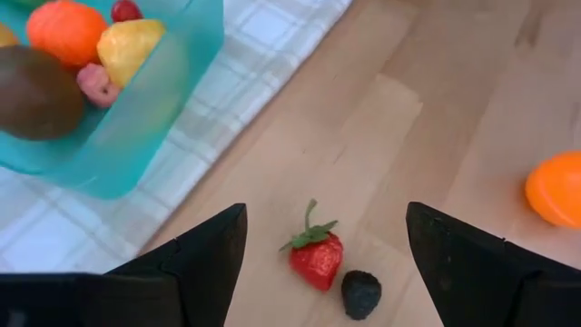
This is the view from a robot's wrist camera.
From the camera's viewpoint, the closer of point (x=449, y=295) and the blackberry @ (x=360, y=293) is point (x=449, y=295).
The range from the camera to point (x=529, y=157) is 23.6 centimetres.
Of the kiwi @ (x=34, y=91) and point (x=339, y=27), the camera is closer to the kiwi @ (x=34, y=91).
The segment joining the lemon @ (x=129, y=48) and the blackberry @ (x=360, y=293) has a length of 21.0 centimetres.
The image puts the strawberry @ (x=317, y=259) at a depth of 16.6 centimetres.
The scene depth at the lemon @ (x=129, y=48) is 18.9 centimetres.
